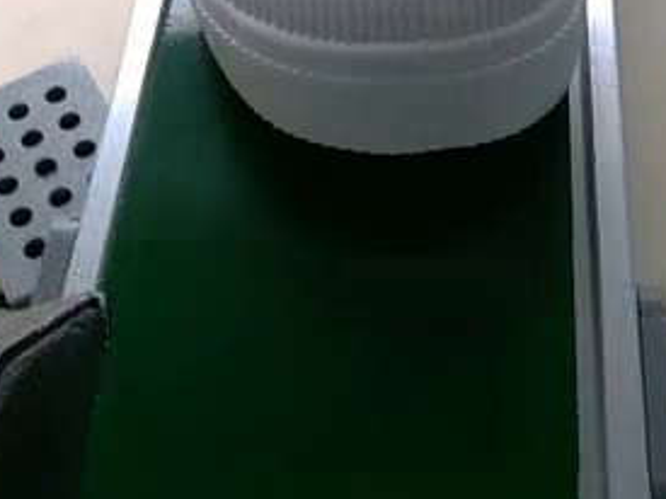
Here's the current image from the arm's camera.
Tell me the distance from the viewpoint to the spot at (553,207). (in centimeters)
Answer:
15.5 cm
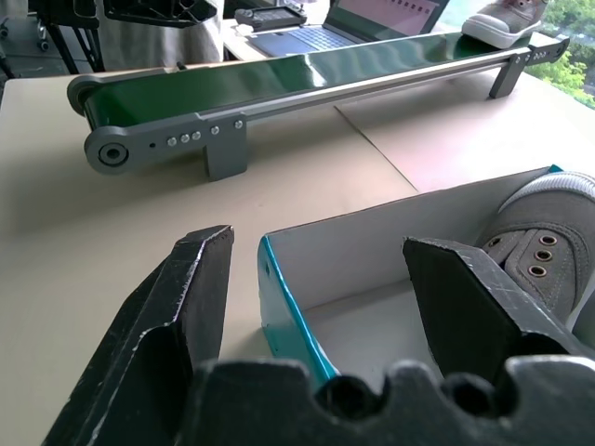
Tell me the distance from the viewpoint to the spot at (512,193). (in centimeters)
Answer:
25.8 cm
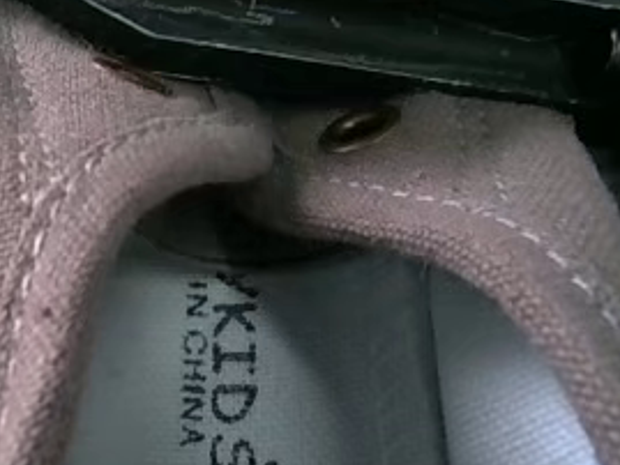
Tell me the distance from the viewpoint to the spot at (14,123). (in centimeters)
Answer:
6.7 cm
